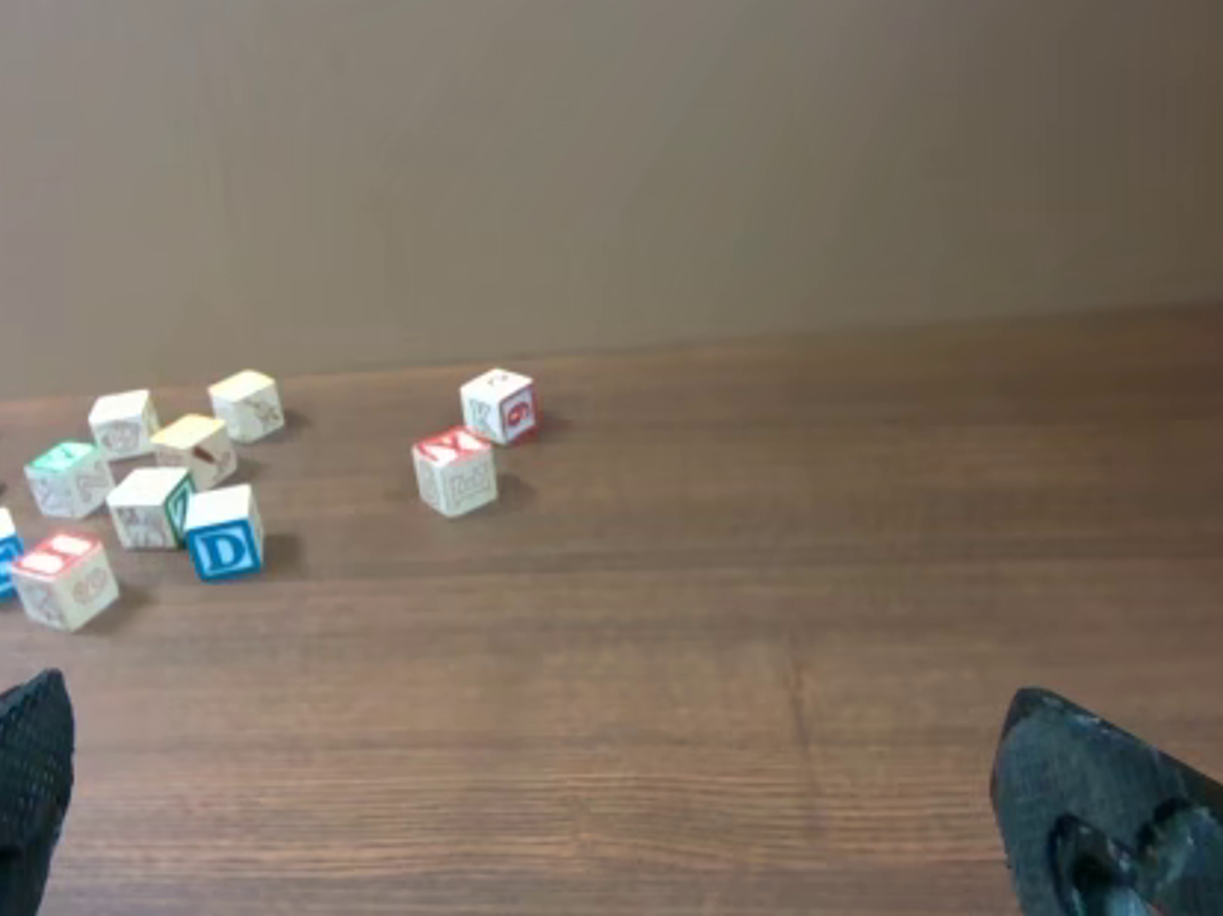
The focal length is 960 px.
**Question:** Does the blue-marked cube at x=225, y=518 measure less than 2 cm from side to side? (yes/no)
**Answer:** no

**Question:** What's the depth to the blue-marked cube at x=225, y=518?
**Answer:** The estimated depth of the blue-marked cube at x=225, y=518 from the camera is 43.7 cm.

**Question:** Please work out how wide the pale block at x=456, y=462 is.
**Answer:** A grasp on the pale block at x=456, y=462 requires a jaw opening of about 3.9 cm.

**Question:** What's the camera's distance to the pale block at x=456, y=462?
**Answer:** The z-distance from the camera to the pale block at x=456, y=462 is 46.5 cm.

